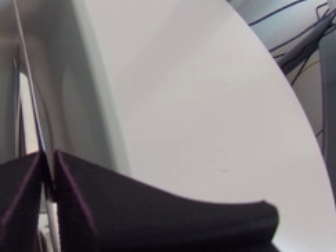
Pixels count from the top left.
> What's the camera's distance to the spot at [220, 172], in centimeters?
around 25.9 cm
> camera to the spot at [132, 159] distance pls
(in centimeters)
around 21.6 cm
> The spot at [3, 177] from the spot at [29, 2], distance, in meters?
around 0.137 m
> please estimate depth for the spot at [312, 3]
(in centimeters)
around 84.6 cm
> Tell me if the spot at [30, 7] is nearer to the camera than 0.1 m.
no
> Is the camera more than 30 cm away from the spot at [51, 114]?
no
